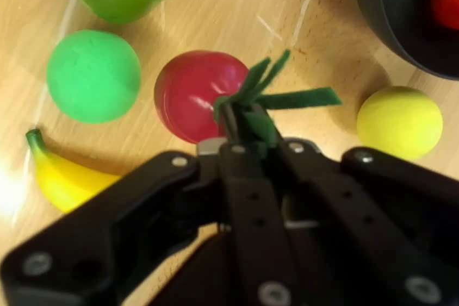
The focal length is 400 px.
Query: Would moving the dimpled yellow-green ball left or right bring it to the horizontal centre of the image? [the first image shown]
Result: left
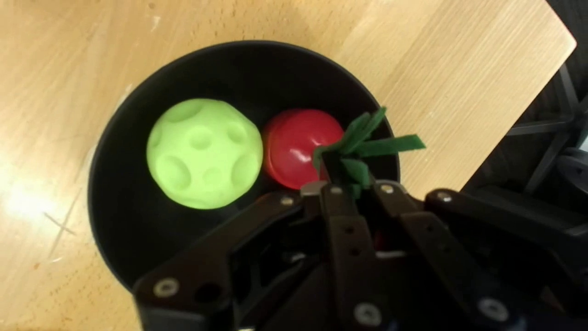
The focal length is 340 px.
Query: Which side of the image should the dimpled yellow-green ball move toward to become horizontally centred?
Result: right
